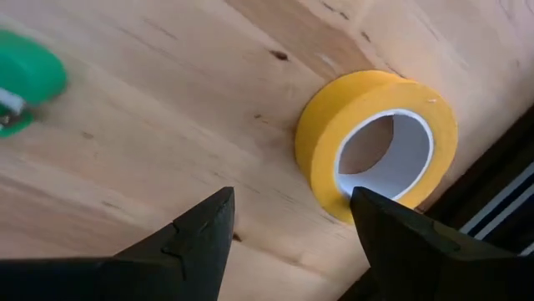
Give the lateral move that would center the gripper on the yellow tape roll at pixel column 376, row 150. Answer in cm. right 4.1
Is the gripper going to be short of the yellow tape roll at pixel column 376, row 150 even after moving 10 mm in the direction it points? Yes.
